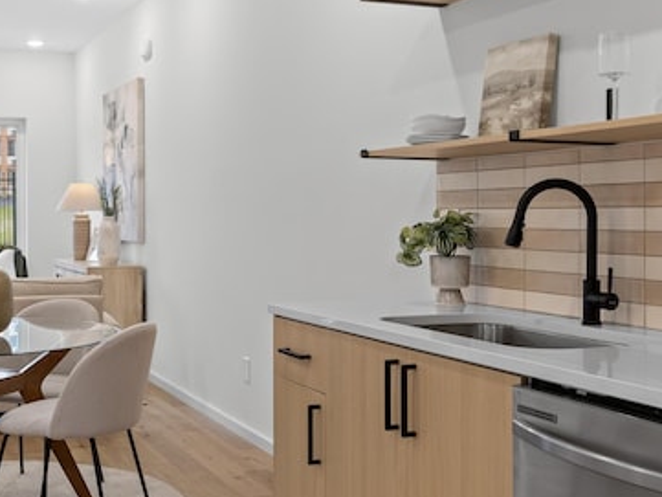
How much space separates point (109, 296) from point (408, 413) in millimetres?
4448

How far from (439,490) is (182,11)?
426cm

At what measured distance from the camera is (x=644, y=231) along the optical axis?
8.15 feet

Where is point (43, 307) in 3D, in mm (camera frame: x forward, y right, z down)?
(4372, -1273, 260)

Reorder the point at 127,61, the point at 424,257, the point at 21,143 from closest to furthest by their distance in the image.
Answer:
the point at 424,257 < the point at 127,61 < the point at 21,143

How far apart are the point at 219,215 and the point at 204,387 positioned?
1007 mm

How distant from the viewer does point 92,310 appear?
4506 millimetres

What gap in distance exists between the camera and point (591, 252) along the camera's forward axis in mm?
2485

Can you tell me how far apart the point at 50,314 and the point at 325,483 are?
2.00 m

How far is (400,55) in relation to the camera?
3561 mm

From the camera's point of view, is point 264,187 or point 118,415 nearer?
point 118,415

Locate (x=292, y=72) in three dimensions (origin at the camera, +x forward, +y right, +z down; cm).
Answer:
(444, -17, -78)

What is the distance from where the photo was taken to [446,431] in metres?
2.22

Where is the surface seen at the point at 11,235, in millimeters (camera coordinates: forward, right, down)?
(8898, -2881, -114)

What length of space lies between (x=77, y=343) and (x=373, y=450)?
47.2 inches

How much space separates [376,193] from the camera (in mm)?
3739

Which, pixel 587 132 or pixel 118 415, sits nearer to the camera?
pixel 587 132

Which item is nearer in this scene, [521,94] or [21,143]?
[521,94]

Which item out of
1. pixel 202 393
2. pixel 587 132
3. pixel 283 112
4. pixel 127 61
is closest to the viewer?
pixel 587 132

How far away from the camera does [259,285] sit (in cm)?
486

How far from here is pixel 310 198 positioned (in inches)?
169

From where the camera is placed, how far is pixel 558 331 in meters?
2.46

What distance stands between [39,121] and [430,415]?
725 centimetres
